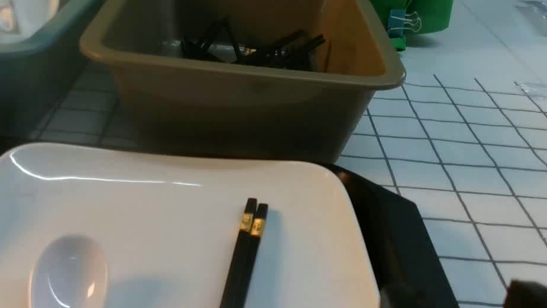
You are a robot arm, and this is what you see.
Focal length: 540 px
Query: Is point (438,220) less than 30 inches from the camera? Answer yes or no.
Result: yes
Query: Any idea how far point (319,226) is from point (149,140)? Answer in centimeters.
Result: My estimate is 15.8 centimeters.
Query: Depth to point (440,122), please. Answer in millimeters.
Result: Maybe 540 millimeters.
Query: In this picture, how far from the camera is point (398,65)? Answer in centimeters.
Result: It's 40.7 centimeters away.
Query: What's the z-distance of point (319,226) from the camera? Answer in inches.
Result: 13.8 inches from the camera.
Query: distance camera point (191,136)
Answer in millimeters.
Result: Looks like 419 millimeters.
